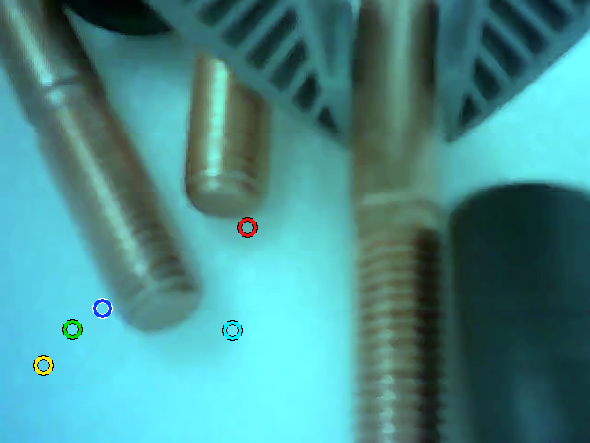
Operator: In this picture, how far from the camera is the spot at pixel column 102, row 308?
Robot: 0.122 meters
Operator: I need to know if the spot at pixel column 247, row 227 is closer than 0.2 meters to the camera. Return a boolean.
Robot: True
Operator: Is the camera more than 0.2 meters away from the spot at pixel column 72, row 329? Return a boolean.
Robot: False
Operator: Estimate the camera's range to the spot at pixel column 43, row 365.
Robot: 0.137 meters
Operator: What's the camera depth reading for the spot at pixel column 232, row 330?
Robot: 0.124 meters
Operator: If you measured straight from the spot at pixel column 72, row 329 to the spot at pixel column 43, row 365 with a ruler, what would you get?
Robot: 0.023 meters
